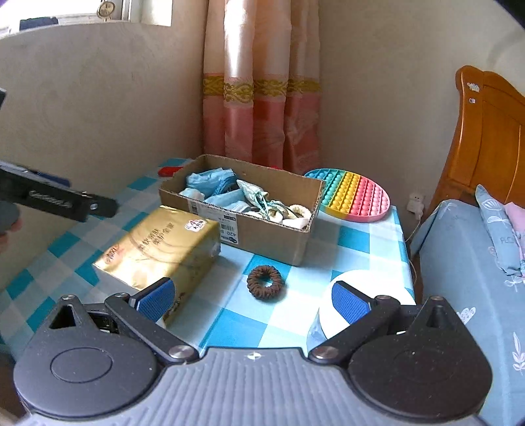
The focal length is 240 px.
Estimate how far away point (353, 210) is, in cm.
43.2
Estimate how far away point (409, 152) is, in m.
0.945
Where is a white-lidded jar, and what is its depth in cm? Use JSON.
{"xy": [328, 314], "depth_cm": 19.0}
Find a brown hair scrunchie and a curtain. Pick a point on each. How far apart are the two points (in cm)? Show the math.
Brown hair scrunchie: at (265, 281), depth ~ 30.1 cm
Curtain: at (259, 108), depth ~ 62.0 cm
Gap across the image ~ 39.4 cm
Depth gap = 62.0 - 30.1 = 31.9 cm
Total distance = sqrt(gap across the image**2 + depth gap**2) = sqrt(39.4**2 + 31.9**2) = 50.7 cm
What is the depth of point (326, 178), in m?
0.529
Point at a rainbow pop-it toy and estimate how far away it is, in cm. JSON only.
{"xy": [354, 196], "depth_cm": 47.0}
